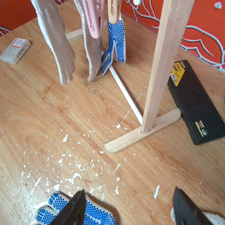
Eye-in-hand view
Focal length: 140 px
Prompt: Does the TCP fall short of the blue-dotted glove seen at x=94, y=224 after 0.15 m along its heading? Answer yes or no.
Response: No

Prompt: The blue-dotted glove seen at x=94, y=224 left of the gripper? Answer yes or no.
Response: Yes

